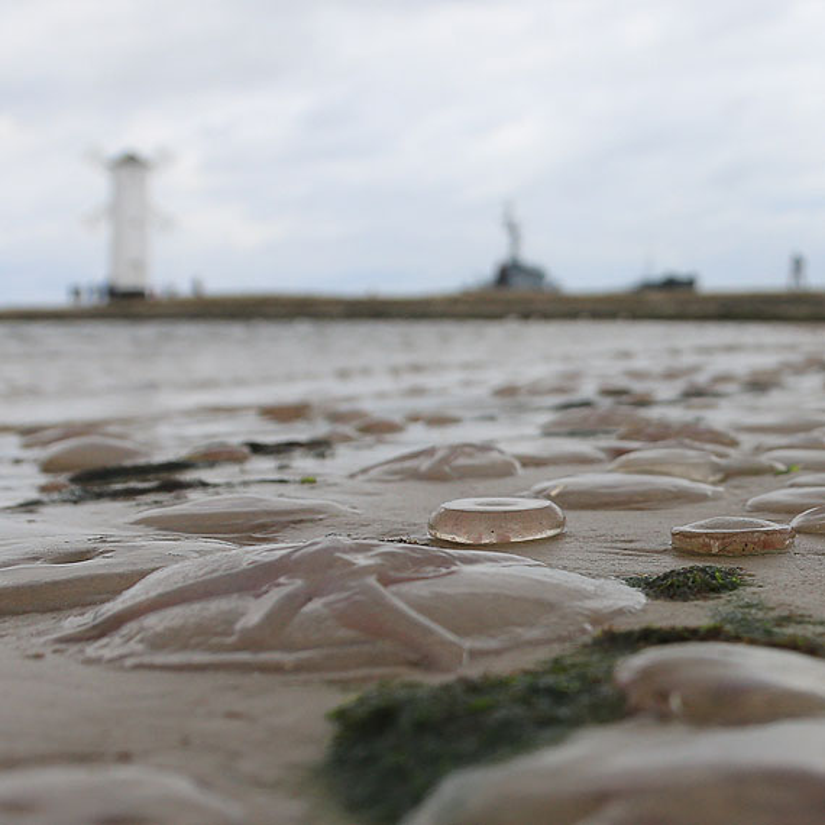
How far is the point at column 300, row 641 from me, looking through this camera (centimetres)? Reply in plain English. Maybe 52.8 cm.
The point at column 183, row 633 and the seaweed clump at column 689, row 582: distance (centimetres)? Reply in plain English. Best guess: 20.0 cm.
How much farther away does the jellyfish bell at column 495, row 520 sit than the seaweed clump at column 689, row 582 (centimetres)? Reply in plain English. The jellyfish bell at column 495, row 520 is farther by 10.0 cm.
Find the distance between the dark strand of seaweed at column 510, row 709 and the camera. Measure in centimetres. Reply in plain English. 47.3 cm.
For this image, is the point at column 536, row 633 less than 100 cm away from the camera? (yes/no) Yes.
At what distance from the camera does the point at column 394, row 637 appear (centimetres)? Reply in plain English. Approximately 52.7 cm.
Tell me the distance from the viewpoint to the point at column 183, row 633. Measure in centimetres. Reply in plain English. Somewhere near 54.1 cm.
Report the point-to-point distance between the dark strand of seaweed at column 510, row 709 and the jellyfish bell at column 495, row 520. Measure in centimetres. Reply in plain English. 22.9 cm
